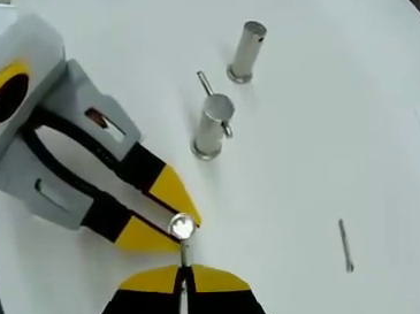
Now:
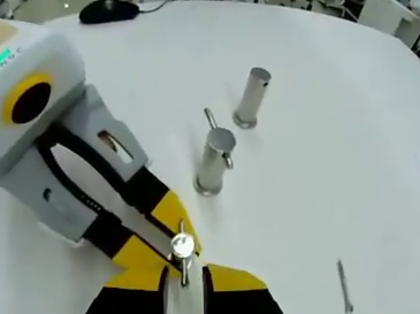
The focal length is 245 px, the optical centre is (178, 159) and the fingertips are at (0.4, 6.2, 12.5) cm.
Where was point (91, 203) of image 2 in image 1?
[85, 186]
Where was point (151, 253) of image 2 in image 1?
[151, 231]
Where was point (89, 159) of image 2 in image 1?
[79, 139]
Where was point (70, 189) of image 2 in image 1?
[62, 175]
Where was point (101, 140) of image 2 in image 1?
[90, 119]
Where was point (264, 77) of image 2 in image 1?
[259, 32]
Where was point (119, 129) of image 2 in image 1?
[107, 105]
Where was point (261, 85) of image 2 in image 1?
[256, 40]
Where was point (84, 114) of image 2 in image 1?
[69, 92]
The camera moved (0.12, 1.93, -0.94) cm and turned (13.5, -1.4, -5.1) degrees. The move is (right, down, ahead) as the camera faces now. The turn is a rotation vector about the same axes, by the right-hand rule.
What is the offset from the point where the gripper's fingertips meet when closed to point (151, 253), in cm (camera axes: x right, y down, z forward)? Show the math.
Match in image 1: (151, 231)
Lens distortion: small
Without the rotation = (151, 231) rotated by (-13.5, 1.4, 5.1) degrees = (145, 296)
Shift in y = 296 - 253 = 43 px
Pixels from centre = 296 - 159 = 137 px
Depth = (focal length * move down - pixels from centre * move ahead) / shift = (245 * 1.93 - 137 * (-0.94)) / 43 = (472.85 - (-128.78)) / 43 = 601.63 / 43 = 14.0 cm
Right of the camera ~ -1.6 cm
Down from the camera ~ 5.7 cm
From the fingertips = (right, down, depth) - fingertips = (-1.6, 5.7, 14.0) - (0.4, 6.2, 12.5) = (-2.0, -0.5, 1.5) cm
Would the fingertips close on that exact spot? maybe
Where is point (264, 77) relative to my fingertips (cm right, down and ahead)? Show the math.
Match in image 1: (259, 32)
Lens distortion: too large to triangulate
Estimated depth ~ 19.9 cm
Right of the camera ~ 7.6 cm
Down from the camera ~ -7.3 cm
From the fingertips = (right, down, depth) - fingertips = (7.6, -7.3, 19.9) - (0.4, 6.2, 12.5) = (7.2, -13.5, 7.4) cm
Would the fingertips close on that exact spot? no
